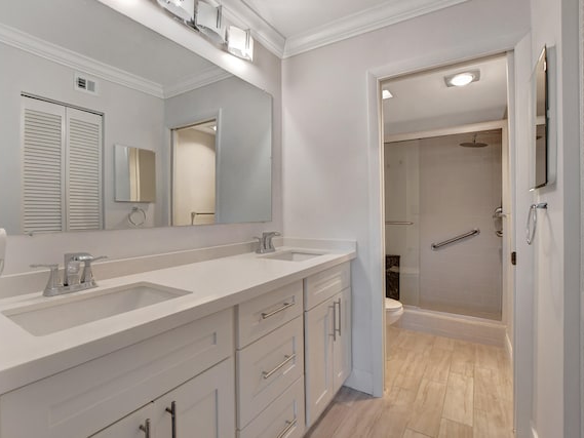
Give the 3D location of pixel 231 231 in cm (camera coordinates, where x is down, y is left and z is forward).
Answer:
(8, 37, 185)

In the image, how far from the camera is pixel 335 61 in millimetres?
2023

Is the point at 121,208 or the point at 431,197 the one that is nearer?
the point at 121,208

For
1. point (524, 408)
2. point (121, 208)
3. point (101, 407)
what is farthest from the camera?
point (524, 408)

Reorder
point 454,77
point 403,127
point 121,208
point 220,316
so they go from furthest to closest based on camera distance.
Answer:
1. point 403,127
2. point 454,77
3. point 121,208
4. point 220,316

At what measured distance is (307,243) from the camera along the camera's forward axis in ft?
7.00

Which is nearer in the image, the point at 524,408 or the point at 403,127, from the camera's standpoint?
the point at 524,408

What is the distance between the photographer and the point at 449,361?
231 centimetres

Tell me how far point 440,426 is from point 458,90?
95.7 inches

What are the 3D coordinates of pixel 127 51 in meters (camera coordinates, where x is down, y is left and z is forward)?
(-0.73, 0.71, 1.30)

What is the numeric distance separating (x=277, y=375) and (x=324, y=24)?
206 cm

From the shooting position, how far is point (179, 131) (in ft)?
4.91

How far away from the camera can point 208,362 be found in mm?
917

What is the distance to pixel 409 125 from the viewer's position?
330cm

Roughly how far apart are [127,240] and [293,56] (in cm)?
170

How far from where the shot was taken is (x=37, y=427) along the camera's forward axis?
559 mm

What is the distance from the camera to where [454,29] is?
168 centimetres

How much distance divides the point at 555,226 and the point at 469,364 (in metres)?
1.60

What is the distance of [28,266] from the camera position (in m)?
1.00

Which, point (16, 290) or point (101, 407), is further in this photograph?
point (16, 290)

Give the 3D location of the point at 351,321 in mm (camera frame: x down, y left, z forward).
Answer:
(651, -376, 1946)

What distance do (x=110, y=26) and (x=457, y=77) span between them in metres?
2.24

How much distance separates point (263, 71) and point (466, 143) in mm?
2274
